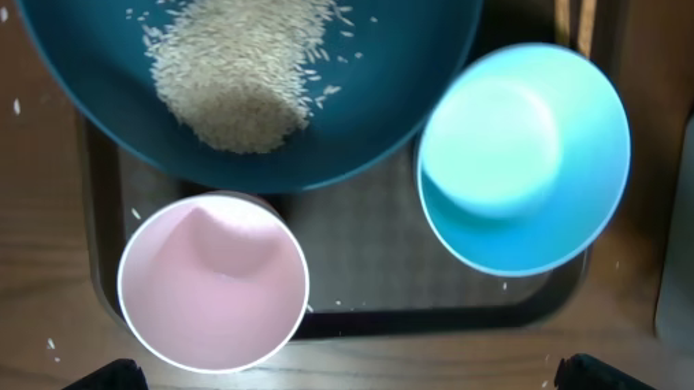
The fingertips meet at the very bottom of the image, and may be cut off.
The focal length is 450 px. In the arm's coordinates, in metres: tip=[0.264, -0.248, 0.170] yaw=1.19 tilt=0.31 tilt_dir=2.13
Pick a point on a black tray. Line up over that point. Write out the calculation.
Black tray: at (394, 286)
Where the gripper would land: (304, 256)
Offset right in the image ~ 0.064 m
Offset up in the image ~ -0.045 m
Image right, in the arm's axes = (cos(yaw), sin(yaw)) = (cos(1.19), sin(1.19)) = (0.372, 0.928)
Image up, in the arm's axes = (-sin(yaw), cos(yaw)) = (-0.928, 0.372)
Move = offset right * image right + offset up * image up = 0.064 * (0.372, 0.928) + (-0.045) * (-0.928, 0.372) = (0.066, 0.043) m
Target = tip + move = (0.264, -0.248) + (0.066, 0.043) = (0.330, -0.205) m
Length of the move = sqrt(0.066**2 + 0.043**2) = 0.079 m
Already lined up (within 0.02 m)? 0.079 >= 0.02, so no
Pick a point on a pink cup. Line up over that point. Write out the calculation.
Pink cup: at (212, 277)
Where the gripper would land: (304, 256)
Offset right in the image ~ -0.047 m
Offset up in the image ~ -0.031 m
Image right, in the arm's axes = (cos(yaw), sin(yaw)) = (cos(1.19), sin(1.19)) = (0.372, 0.928)
Image up, in the arm's axes = (-sin(yaw), cos(yaw)) = (-0.928, 0.372)
Move = offset right * image right + offset up * image up = -0.047 * (0.372, 0.928) + (-0.031) * (-0.928, 0.372) = (0.011, -0.055) m
Target = tip + move = (0.264, -0.248) + (0.011, -0.055) = (0.275, -0.303) m
Length of the move = sqrt(0.011**2 + (-0.055)**2) = 0.056 m
Already lined up (within 0.02 m)? 0.056 >= 0.02, so no
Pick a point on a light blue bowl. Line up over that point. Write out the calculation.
Light blue bowl: at (526, 141)
Where the gripper would land: (304, 256)
Offset right in the image ~ 0.143 m
Offset up in the image ~ 0.046 m
Image right, in the arm's axes = (cos(yaw), sin(yaw)) = (cos(1.19), sin(1.19)) = (0.372, 0.928)
Image up, in the arm's axes = (-sin(yaw), cos(yaw)) = (-0.928, 0.372)
Move = offset right * image right + offset up * image up = 0.143 * (0.372, 0.928) + 0.046 * (-0.928, 0.372) = (0.011, 0.150) m
Target = tip + move = (0.264, -0.248) + (0.011, 0.150) = (0.275, -0.098) m
Length of the move = sqrt(0.011**2 + 0.150**2) = 0.150 m
Already lined up (within 0.02 m)? 0.150 >= 0.02, so no
